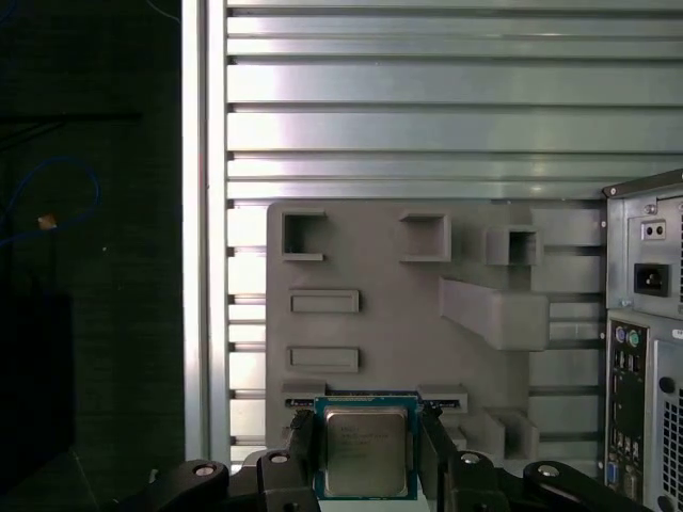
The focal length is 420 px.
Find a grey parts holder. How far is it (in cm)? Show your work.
Position in the image: (510, 319)
Edge pixels: (488, 343), (497, 290)
Size in the image = √((497 - 488)² + (343 - 290)²) = 54 px
Real size ≈ 2.8 cm
Distance from the camera = focal length × real size / size in the image = 420 × 2.8 / 54 = 21.8 cm
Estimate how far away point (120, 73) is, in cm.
118.2
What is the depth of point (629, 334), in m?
0.322
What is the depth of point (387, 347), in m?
0.348
